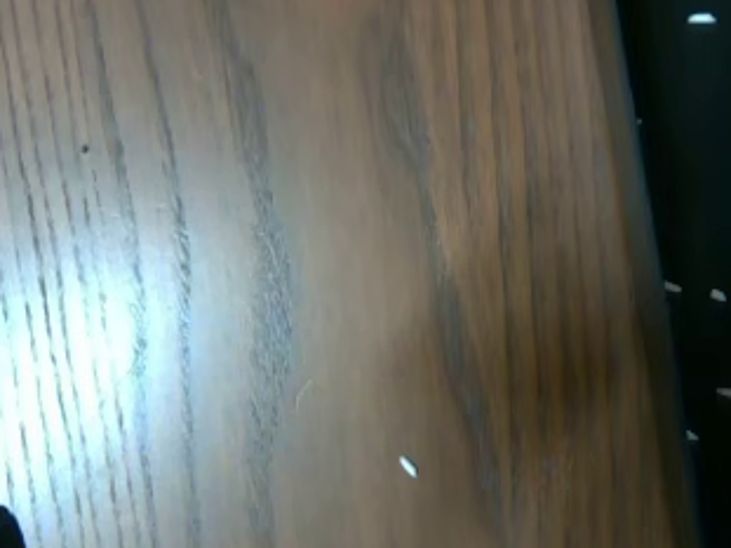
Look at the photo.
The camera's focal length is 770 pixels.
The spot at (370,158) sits 20 cm from the camera.
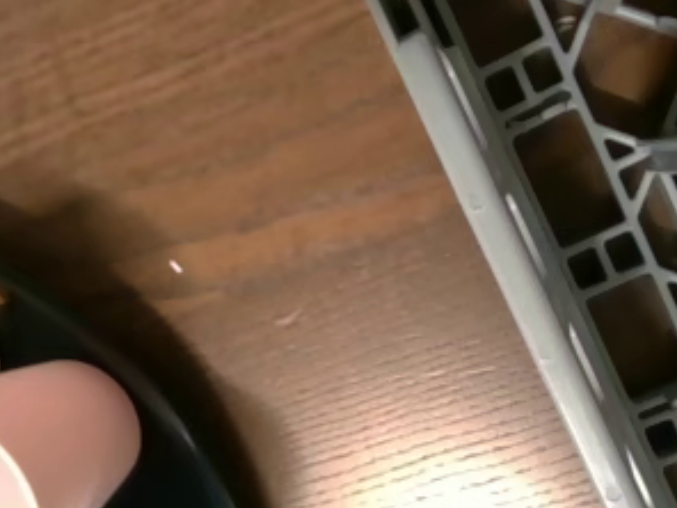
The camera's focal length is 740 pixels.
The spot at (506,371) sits 27 cm from the camera.
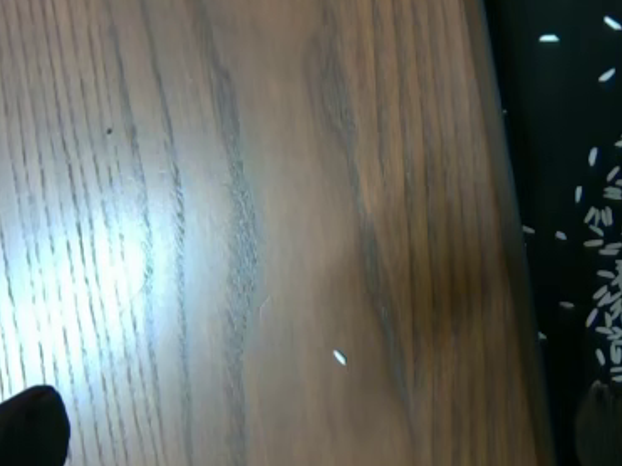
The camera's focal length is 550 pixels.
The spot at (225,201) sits 20 cm from the camera.
